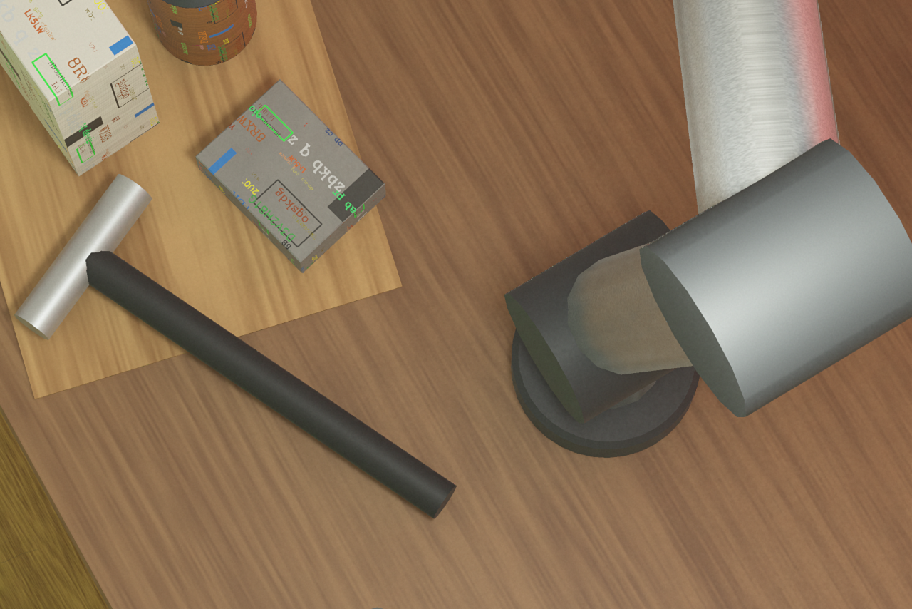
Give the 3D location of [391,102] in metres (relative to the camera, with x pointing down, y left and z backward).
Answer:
(-0.129, 0.041, -2.124)

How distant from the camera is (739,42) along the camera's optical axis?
5.053ft

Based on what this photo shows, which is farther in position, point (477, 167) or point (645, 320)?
point (477, 167)

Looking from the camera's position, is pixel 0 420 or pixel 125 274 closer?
pixel 125 274

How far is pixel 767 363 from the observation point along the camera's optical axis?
145.8 cm

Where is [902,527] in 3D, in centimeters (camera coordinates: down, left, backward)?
(13.7, -27.5, -205.9)

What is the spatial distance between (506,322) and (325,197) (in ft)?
0.451

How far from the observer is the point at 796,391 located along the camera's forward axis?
2.079 metres

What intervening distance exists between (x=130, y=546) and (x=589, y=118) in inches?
15.63

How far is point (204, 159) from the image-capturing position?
2084mm

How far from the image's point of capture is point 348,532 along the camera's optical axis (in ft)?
6.754

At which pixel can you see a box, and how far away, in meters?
(291, 175), 2.081 meters

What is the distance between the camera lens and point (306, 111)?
2.091 meters

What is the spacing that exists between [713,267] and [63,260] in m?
0.713

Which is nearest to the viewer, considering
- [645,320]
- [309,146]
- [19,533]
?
[645,320]

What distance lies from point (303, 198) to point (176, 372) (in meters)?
0.135

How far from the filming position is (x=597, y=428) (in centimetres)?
203.8

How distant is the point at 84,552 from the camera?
6.745 feet
